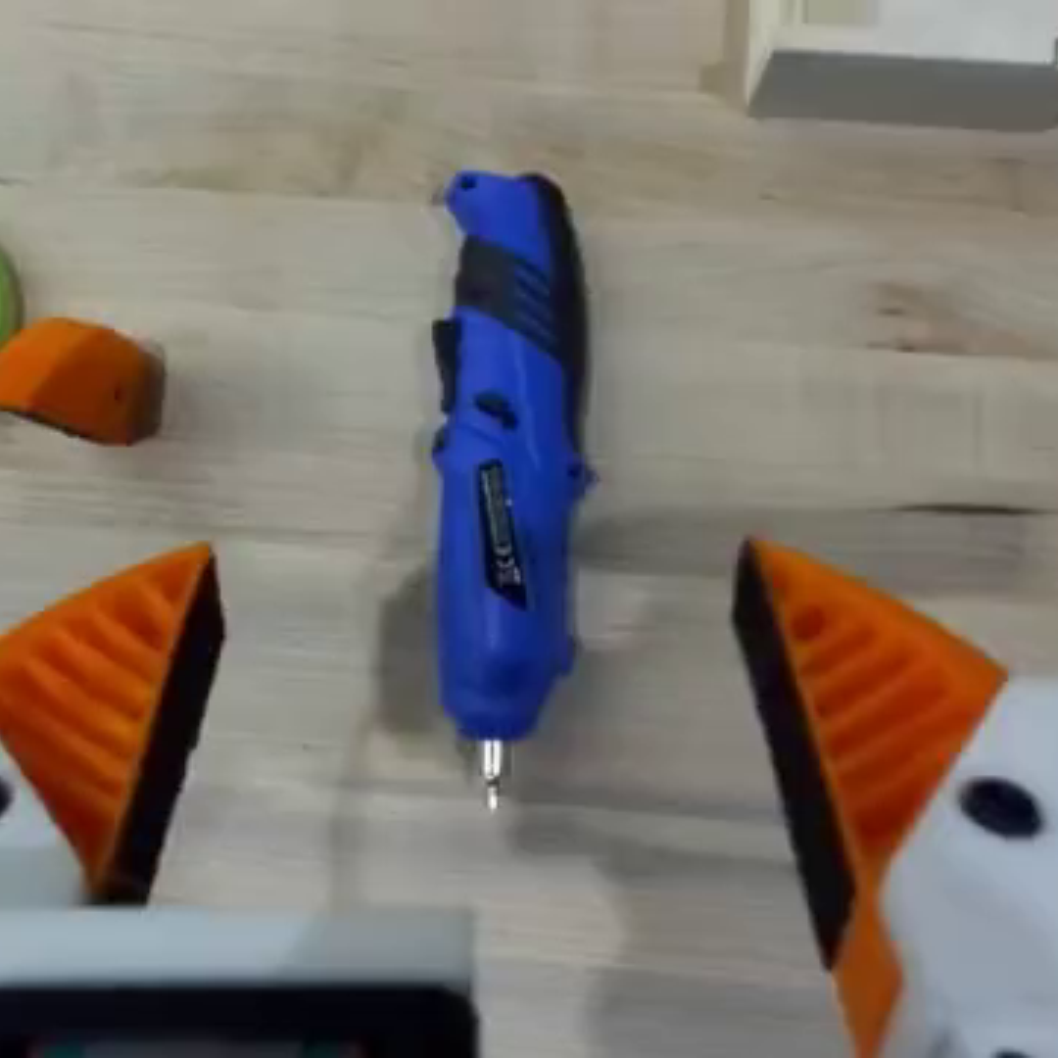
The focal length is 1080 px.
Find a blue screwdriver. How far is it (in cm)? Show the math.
Pixel: (506, 468)
Edges: (508, 174), (517, 738)
Apparent size = sqrt((517 - 508)**2 + (738 - 174)**2) = 564 px
Real size ~ 20.0 cm
Distance = focal length * real size / apparent size = 1080 * 20.0 / 564 = 38.3 cm
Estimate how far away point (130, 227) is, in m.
0.427
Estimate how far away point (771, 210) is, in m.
0.415
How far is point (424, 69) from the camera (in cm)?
42.6
